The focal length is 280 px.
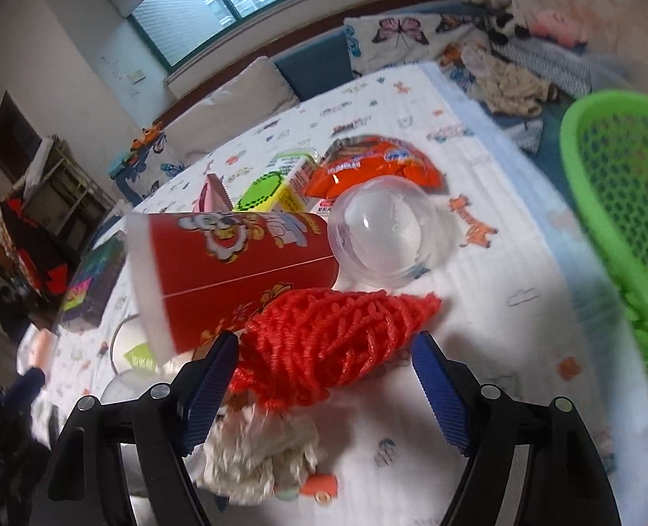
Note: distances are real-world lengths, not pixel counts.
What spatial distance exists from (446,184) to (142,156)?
1520mm

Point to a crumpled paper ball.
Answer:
(259,455)

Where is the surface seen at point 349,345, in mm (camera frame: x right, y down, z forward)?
(11, 35, 113)

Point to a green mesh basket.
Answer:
(633, 222)

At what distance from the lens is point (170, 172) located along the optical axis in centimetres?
118.3

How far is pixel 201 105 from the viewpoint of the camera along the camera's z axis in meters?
0.990

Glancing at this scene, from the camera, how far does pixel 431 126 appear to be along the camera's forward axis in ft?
0.837

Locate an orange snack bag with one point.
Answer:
(378, 167)

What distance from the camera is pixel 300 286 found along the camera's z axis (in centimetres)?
15.0

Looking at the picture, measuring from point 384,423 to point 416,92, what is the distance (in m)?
0.381

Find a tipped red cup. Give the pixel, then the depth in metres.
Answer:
[232,272], 0.122 metres

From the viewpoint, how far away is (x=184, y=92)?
5.156 feet

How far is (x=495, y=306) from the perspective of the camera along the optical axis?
0.443ft

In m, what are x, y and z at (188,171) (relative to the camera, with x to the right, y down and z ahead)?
(-0.301, -0.204, 0.549)

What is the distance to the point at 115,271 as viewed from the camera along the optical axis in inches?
16.86

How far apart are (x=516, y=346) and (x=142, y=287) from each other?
177 millimetres

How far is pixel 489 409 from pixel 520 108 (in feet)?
3.040

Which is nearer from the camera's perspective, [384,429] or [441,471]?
[441,471]

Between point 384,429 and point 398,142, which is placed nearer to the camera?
point 384,429

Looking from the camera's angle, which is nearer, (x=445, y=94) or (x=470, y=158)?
(x=470, y=158)

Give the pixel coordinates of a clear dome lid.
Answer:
[387, 236]

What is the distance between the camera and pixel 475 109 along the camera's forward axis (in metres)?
0.242

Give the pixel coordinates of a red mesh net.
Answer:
(327, 341)
